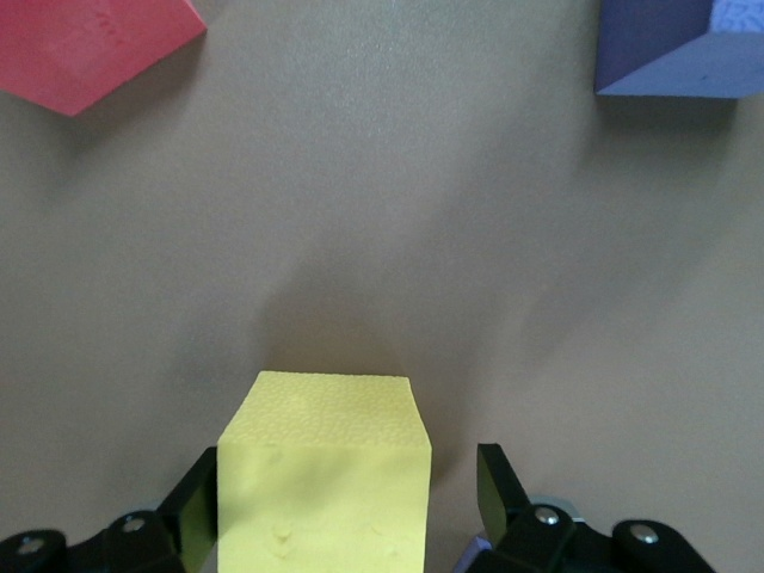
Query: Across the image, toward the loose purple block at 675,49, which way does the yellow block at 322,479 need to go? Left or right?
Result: Right
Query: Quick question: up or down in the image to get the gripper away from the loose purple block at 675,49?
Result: Down
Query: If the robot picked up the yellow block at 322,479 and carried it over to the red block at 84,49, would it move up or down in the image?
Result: Up
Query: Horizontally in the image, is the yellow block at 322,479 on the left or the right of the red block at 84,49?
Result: Right
